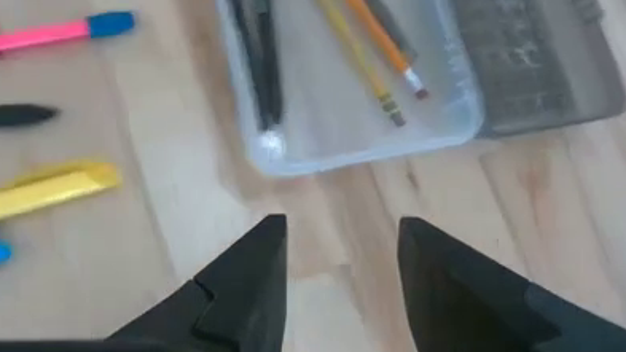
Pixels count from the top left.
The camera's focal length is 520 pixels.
The camera sees the point at (x=352, y=120) at a depth of 29.4 cm.
From the camera's viewpoint, the farther of the point at (x=351, y=118) and the point at (x=520, y=164) is the point at (x=520, y=164).
For the point at (x=211, y=117) versus the point at (x=480, y=231), the deeper object is the point at (x=480, y=231).
As far as I can tell, the point at (x=172, y=177) is 25.3 cm from the camera.
